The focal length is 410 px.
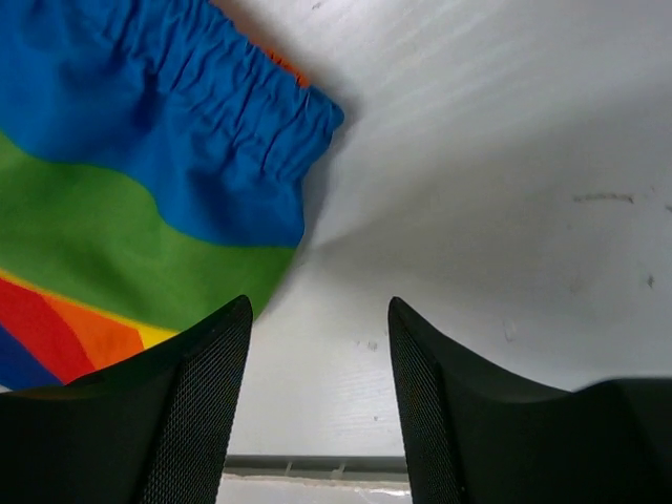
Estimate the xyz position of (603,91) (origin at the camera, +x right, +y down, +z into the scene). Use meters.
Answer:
(0.070, -0.043, 0.105)

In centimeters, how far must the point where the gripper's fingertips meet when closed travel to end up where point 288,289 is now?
4.9

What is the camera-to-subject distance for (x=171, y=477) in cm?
7.9

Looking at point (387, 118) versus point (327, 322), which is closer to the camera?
point (387, 118)

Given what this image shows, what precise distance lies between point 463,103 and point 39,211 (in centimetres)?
14.8

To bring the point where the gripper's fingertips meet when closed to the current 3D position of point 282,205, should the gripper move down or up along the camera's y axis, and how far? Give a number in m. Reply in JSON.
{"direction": "up", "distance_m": 0.035}

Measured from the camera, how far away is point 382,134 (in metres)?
0.132

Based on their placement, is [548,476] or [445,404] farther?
[445,404]

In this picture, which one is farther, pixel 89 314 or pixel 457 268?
pixel 89 314

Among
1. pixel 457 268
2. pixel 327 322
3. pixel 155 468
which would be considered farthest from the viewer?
pixel 327 322

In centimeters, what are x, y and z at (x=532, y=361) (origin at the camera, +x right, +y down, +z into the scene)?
(8.6, 4.5, 17.5)

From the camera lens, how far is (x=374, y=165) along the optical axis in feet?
0.459

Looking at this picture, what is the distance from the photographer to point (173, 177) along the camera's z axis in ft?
0.470

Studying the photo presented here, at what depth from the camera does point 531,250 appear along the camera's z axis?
0.141 m

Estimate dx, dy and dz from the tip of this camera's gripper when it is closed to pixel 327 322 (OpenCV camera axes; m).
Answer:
(0.003, 0.016, 0.054)

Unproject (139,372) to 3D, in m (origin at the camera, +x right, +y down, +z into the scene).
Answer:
(-0.038, 0.022, 0.080)

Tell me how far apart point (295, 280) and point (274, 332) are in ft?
0.150

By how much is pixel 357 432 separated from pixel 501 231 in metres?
0.180

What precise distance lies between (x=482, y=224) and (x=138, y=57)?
123mm

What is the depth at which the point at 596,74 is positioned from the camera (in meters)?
0.103

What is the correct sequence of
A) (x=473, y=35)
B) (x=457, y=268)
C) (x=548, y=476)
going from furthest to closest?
(x=457, y=268)
(x=473, y=35)
(x=548, y=476)

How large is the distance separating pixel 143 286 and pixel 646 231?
0.593 ft

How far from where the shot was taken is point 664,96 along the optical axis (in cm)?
10.1

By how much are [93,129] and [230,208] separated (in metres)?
0.050

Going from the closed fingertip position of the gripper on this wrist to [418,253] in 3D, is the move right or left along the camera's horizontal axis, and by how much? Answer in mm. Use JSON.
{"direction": "right", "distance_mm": 39}

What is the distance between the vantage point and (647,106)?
10.3 centimetres

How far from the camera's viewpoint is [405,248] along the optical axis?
6.22 inches
